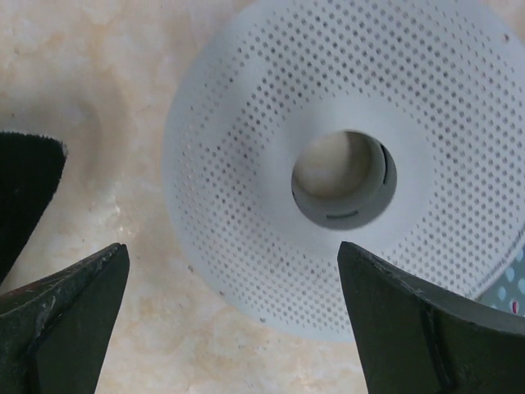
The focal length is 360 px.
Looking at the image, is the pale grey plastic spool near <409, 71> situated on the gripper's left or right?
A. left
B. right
B
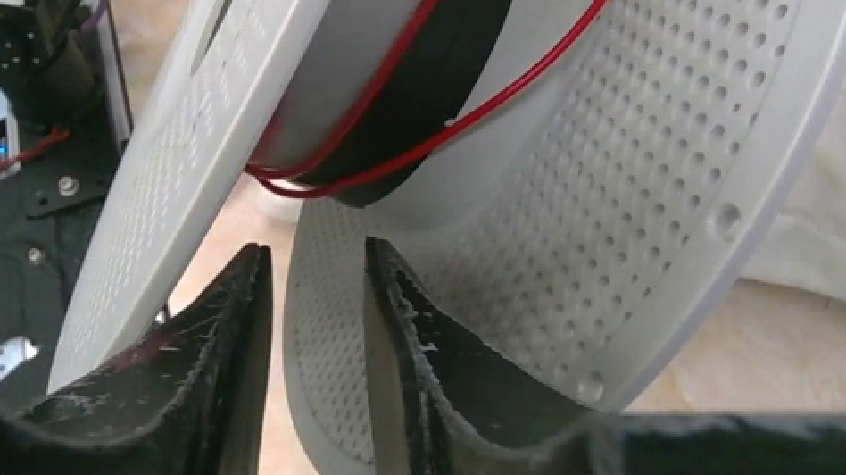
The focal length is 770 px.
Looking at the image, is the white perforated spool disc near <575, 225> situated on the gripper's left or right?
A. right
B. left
A
